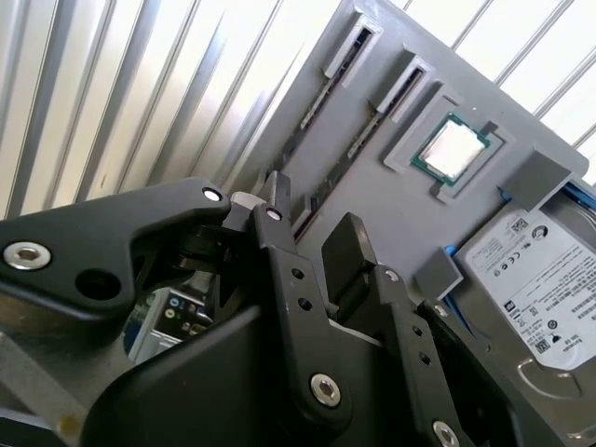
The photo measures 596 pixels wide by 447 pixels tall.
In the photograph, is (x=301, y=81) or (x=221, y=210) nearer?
(x=221, y=210)

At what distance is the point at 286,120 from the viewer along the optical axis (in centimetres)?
23.6

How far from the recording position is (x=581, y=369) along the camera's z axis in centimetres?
17.9

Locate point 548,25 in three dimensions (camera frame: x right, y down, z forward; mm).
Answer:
(148, -116, 215)

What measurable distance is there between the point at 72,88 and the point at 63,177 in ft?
0.215

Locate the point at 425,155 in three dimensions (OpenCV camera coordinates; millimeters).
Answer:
(82, -43, 236)

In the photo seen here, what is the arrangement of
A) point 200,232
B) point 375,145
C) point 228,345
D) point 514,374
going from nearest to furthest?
point 228,345 → point 200,232 → point 514,374 → point 375,145

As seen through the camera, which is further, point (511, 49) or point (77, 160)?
point (77, 160)

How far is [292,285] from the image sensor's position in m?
0.084

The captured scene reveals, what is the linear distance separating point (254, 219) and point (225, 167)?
0.503ft

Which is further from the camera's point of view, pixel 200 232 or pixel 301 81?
pixel 301 81

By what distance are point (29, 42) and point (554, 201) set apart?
0.335 meters

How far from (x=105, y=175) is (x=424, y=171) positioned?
223mm

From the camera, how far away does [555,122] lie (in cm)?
24.4

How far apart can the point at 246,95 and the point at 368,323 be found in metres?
0.176

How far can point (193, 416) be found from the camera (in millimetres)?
55

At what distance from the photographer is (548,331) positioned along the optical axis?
0.198m

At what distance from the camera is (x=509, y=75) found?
0.750 ft

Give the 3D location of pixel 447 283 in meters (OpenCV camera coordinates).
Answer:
(0.108, 0.044, 0.263)

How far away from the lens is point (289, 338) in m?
0.068

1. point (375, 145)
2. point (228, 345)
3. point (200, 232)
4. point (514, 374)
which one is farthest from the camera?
point (375, 145)

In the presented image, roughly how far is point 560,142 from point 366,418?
25.7cm

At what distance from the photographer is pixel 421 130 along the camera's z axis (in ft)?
0.754
